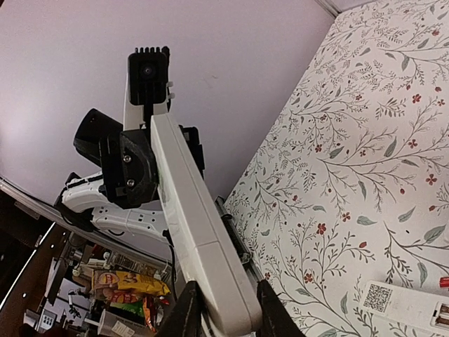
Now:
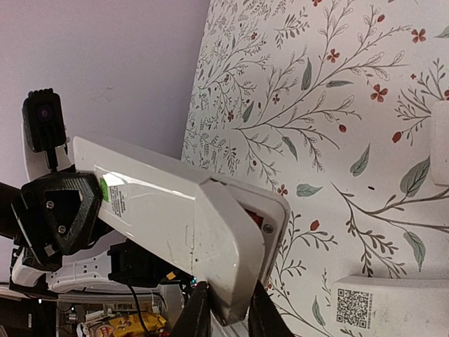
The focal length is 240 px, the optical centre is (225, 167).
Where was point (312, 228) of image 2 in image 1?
[360, 246]
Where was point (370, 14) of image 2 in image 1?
[445, 128]
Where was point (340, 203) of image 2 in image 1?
[385, 235]
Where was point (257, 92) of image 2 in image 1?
[349, 141]
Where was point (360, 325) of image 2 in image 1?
[378, 309]
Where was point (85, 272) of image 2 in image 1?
[140, 220]
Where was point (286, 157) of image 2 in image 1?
[357, 195]
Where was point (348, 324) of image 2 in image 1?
[370, 308]
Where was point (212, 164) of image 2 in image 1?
[287, 178]
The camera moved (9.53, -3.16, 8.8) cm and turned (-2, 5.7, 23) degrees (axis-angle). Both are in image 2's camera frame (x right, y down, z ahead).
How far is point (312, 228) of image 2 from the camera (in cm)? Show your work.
Match in image 1: (360, 246)
Lens distortion: too large to triangulate
Depth ≈ 19.4 cm
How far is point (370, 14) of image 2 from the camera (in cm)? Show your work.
Match in image 1: (445, 128)
Lens distortion: too large to triangulate
Depth ≈ 14.4 cm
